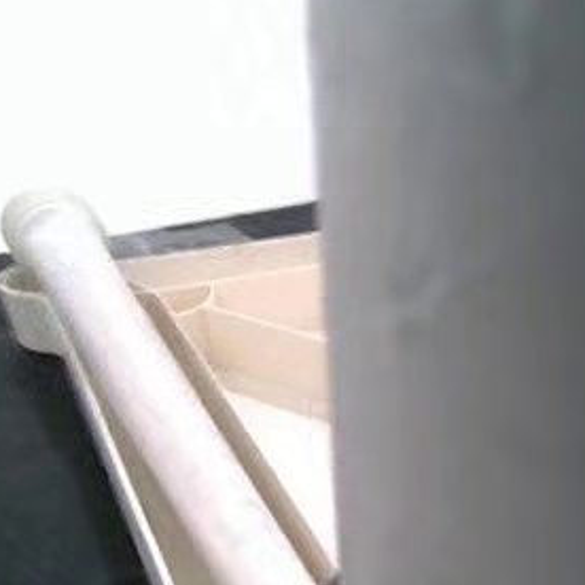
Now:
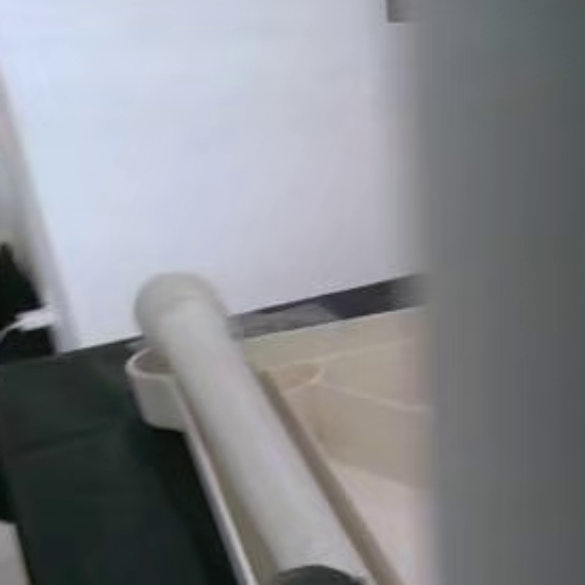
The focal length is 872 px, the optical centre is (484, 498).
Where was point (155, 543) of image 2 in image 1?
[29, 472]
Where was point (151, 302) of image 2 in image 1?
[18, 219]
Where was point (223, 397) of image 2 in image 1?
[100, 318]
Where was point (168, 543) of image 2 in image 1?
[43, 472]
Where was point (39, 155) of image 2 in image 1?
out of view
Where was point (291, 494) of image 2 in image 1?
[169, 421]
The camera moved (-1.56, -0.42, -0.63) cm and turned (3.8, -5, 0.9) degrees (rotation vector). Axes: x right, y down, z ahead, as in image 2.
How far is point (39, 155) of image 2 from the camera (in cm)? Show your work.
In image 1: out of view, so can't triangulate
Estimated depth ≈ 99.2 cm
